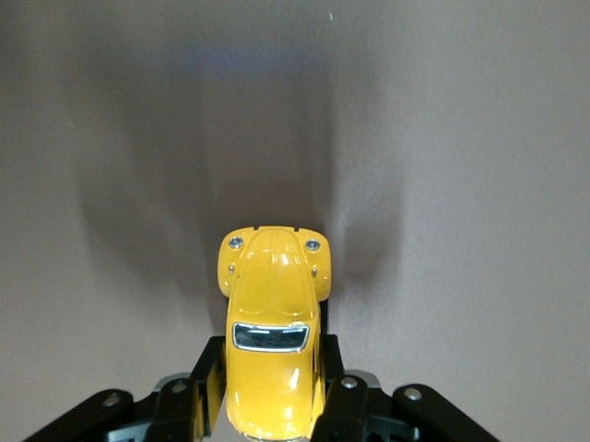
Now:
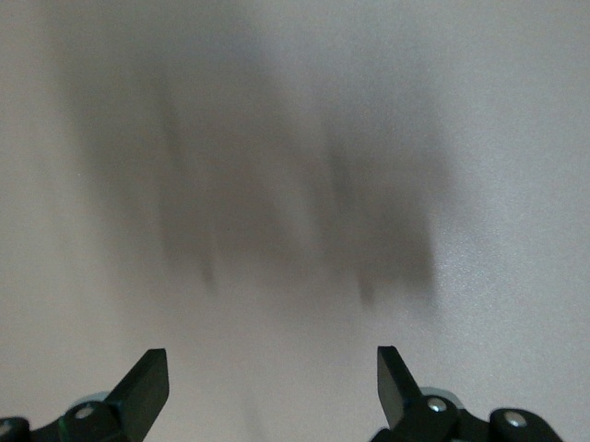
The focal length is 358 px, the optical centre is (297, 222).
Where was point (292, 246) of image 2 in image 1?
out of view
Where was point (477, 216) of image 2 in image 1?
out of view
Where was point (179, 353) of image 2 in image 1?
out of view
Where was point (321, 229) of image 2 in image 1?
out of view
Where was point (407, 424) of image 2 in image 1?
on the gripper
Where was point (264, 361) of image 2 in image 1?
out of view
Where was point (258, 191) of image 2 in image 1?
out of view
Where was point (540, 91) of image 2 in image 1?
out of view
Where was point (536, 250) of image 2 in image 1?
out of view
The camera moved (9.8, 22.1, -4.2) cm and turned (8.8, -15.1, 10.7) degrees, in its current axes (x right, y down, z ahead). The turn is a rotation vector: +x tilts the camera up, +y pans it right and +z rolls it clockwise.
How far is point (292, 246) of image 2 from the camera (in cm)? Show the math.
Same point in image 1: out of view, so can't triangulate
Depth by eye: about 19.8 cm
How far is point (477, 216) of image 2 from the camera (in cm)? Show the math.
Same point in image 1: out of view, so can't triangulate
Depth by eye: about 17.2 cm
